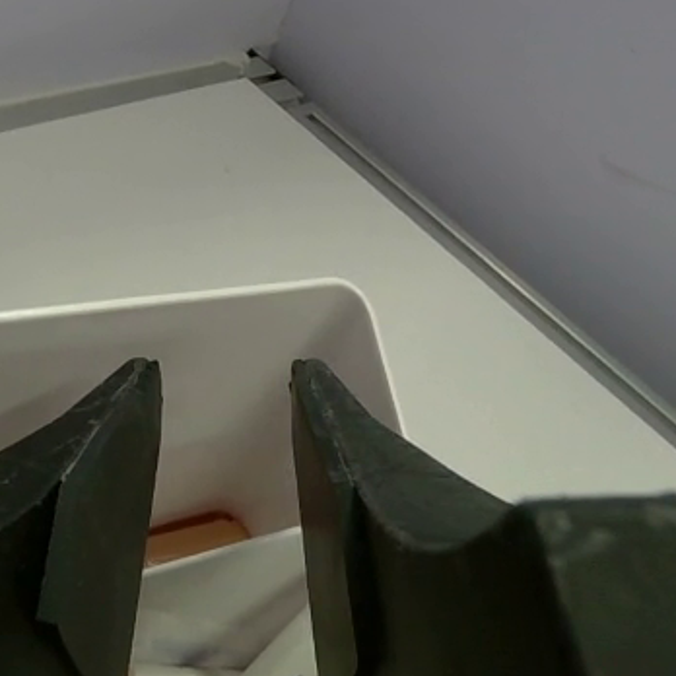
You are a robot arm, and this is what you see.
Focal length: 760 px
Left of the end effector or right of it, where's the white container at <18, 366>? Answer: Left.
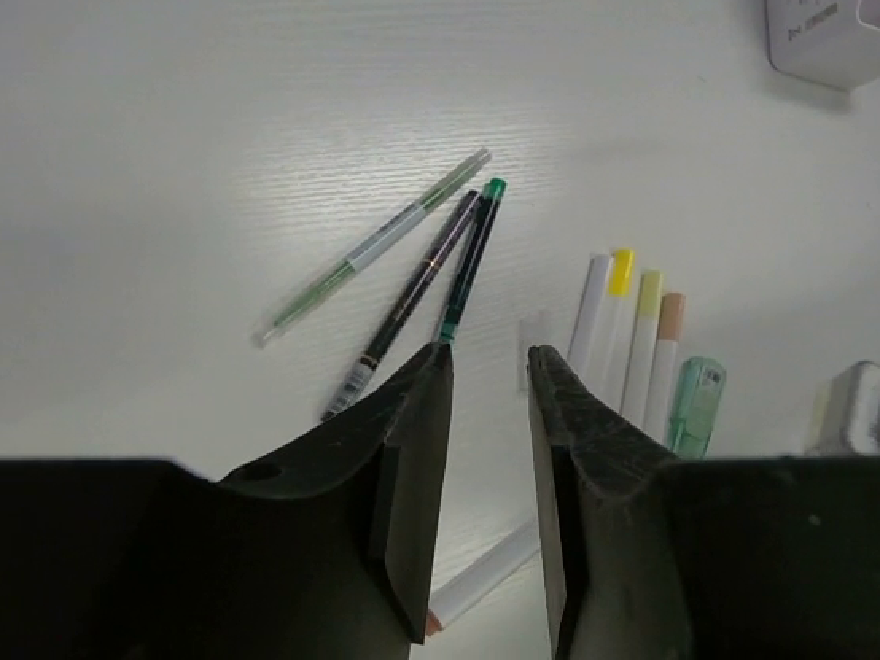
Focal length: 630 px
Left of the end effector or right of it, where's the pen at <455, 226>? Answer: Left.
